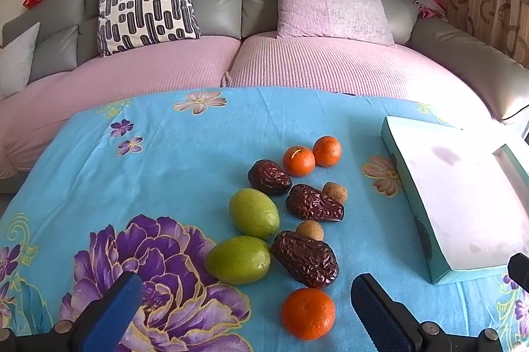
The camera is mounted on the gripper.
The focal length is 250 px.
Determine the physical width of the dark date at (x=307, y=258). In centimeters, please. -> Approximately 3.4 centimeters.
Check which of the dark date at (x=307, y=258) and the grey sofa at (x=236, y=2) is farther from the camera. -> The more distant is the grey sofa.
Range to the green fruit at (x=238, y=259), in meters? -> About 0.183 meters.
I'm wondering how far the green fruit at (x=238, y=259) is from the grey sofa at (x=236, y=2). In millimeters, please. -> Around 1011 millimeters, point to point.
